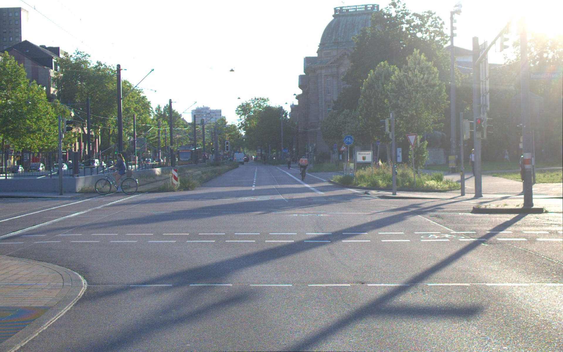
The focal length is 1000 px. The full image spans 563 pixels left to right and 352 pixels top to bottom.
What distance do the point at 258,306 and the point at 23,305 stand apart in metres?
2.44

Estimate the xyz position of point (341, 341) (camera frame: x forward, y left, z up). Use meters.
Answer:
(8.44, -0.52, -1.41)

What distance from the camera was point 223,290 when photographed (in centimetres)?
1154

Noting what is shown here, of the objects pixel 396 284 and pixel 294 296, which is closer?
pixel 294 296

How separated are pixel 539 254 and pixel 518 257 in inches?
21.8

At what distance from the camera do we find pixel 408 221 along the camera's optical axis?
2362 centimetres

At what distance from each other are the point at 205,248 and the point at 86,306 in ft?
21.1

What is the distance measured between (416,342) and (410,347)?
10.4 inches

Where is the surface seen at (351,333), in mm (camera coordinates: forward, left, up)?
(8817, -633, -1407)

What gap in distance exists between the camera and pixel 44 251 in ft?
54.1

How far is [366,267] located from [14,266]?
492cm

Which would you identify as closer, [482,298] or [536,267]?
[482,298]

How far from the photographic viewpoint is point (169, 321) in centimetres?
952

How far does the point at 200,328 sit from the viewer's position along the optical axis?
9.13 m

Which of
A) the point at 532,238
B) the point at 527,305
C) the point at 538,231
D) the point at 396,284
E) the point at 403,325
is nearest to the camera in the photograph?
the point at 403,325

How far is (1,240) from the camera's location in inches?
752

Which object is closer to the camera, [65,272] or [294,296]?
[294,296]

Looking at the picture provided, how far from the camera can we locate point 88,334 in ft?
28.7

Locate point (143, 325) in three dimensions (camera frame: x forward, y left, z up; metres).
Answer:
(9.25, 1.25, -1.40)

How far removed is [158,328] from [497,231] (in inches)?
496

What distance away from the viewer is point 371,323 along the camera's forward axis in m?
9.26

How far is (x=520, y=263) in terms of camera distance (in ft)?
47.4

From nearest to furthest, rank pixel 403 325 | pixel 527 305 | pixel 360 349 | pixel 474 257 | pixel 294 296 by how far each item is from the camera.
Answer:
pixel 360 349
pixel 403 325
pixel 527 305
pixel 294 296
pixel 474 257
